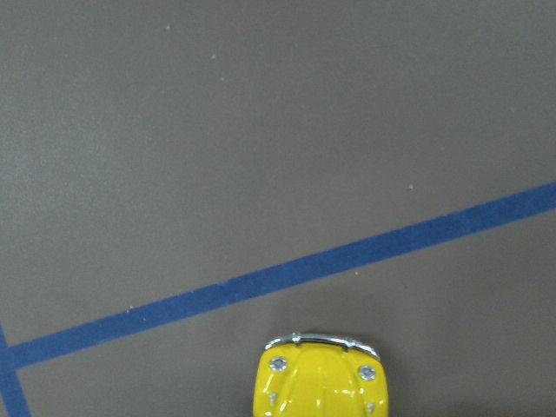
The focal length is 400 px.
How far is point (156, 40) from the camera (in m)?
0.159
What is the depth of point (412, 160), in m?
0.155
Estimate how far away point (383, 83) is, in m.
0.154
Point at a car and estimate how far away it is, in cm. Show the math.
Position in the image: (311, 375)
Edges: (257, 374), (385, 374)
Apparent size = 385 - 257 = 128 px
True size: about 4.6 cm
Depth = focal length * true size / apparent size = 400 * 4.6 / 128 = 14.4 cm
